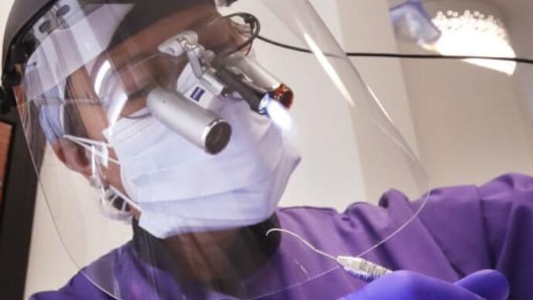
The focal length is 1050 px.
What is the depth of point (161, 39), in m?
0.60
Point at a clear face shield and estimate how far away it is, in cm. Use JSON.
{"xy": [196, 123], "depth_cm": 58.9}
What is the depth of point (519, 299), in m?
0.68
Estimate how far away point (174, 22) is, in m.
0.60
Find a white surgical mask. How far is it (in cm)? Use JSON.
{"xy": [202, 175], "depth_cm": 59.5}
